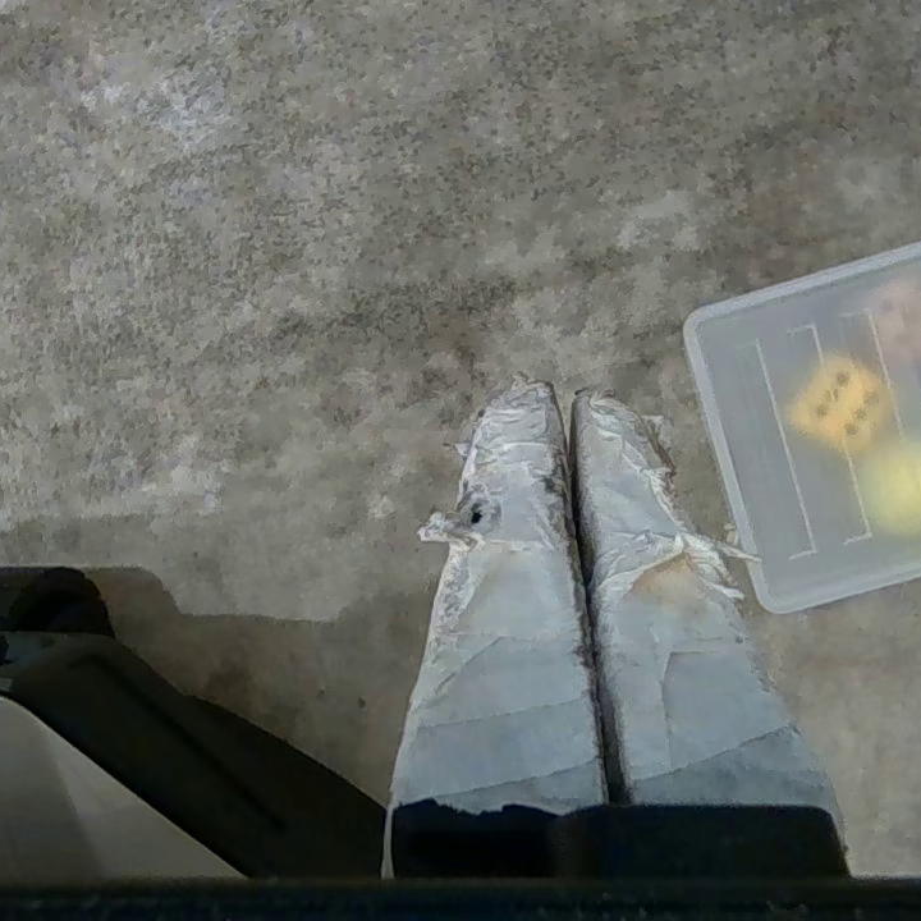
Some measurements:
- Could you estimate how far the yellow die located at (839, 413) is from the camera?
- It's roughly 49.9 centimetres from the lens.
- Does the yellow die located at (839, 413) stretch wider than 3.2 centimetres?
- Yep.
